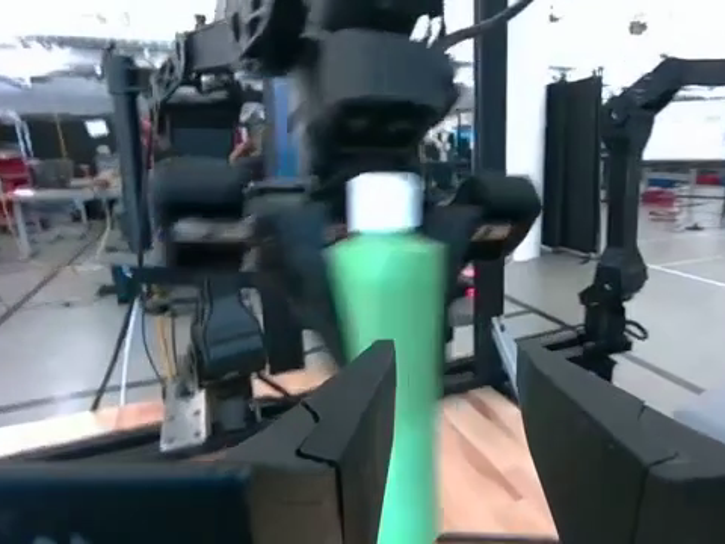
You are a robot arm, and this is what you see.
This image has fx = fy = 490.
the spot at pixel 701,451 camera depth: 5.6 cm
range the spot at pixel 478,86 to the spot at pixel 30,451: 69.8 cm
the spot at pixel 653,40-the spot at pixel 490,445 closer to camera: The spot at pixel 490,445
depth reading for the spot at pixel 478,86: 61.1 cm
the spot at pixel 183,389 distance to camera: 71.4 cm
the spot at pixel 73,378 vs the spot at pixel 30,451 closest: The spot at pixel 30,451
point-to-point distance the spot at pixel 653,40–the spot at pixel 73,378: 531.2 cm
